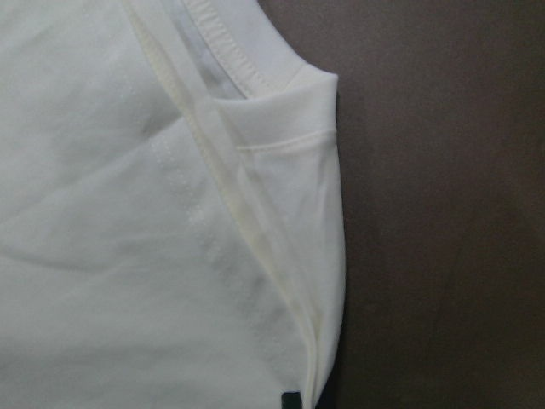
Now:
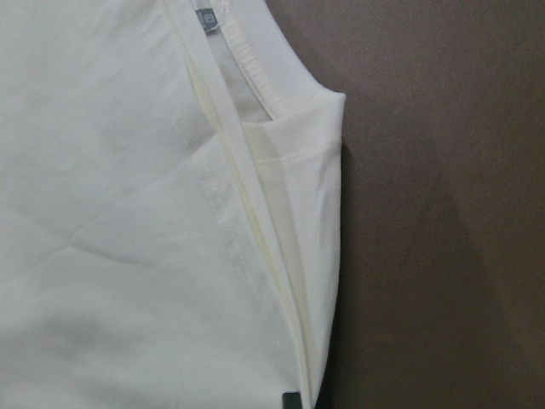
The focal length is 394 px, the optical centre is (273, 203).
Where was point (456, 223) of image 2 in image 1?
[520, 234]
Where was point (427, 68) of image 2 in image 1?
[477, 41]
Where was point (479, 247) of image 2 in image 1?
out of view
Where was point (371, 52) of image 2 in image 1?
[406, 21]
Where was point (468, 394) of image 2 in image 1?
out of view
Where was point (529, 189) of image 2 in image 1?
out of view
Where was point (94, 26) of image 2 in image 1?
out of view
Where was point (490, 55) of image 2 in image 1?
out of view
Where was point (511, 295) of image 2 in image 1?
out of view
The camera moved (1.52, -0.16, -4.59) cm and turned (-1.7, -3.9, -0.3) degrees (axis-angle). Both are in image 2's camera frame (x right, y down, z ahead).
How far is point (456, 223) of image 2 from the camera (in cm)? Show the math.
Match in image 1: (520, 234)
Lens distortion: small
Without the rotation = (520, 234) rotated by (1.7, 3.9, 0.3) degrees = (558, 225)
Disparity in x = 558 - 456 = 102 px
Pixels from centre = 558 - 273 = 285 px
Depth = (focal length * move right - pixels from centre * move ahead) / disparity = (394 * 1.52 - 285 * (-4.59)) / 102 = (598.88 - (-1308.15)) / 102 = 1907.03 / 102 = 18.7 cm
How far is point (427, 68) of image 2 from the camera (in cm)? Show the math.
Match in image 1: (477, 41)
Lens distortion: small
Without the rotation = (477, 41) rotated by (1.7, 3.9, 0.3) degrees = (516, 22)
Disparity in x = 516 - 427 = 89 px
Pixels from centre = 516 - 273 = 243 px
Depth = (focal length * move right - pixels from centre * move ahead) / disparity = (394 * 1.52 - 243 * (-4.59)) / 89 = (598.88 - (-1115.37)) / 89 = 1714.25 / 89 = 19.3 cm
